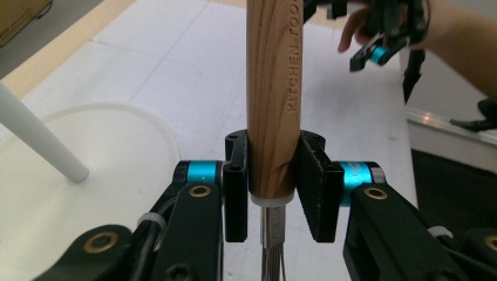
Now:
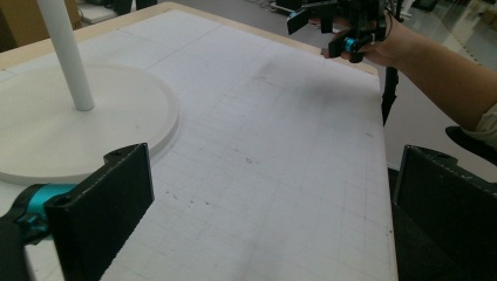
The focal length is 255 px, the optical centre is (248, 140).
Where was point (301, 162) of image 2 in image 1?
hidden
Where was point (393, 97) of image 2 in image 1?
[417, 76]
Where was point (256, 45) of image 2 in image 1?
hidden
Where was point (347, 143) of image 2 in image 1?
[369, 156]
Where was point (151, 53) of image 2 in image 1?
[135, 69]
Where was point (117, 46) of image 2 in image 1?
[96, 67]
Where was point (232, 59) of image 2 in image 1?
[228, 56]
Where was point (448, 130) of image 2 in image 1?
[480, 105]
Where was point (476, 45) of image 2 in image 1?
out of view
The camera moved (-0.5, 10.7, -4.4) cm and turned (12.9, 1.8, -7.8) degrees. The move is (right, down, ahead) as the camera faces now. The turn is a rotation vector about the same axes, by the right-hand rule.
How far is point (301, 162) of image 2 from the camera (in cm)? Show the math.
In image 1: hidden, so can't triangulate
Estimated depth ≈ 30.6 cm
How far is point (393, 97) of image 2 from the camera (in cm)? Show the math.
In image 1: (417, 76)
Lens distortion: small
With the camera's turn undone = (417, 76) rotated by (-12.9, -1.8, 7.8) degrees = (405, 157)
Parallax in y = 157 - 97 = 60 px
Pixels from centre = 157 - 140 = 17 px
Depth = (focal length × move down - pixels from centre × move ahead) / parallax = (255 × 10.7 - 17 × (-4.4)) / 60 = (2728.5 - (-74.8)) / 60 = 2803.3 / 60 = 46.7 cm
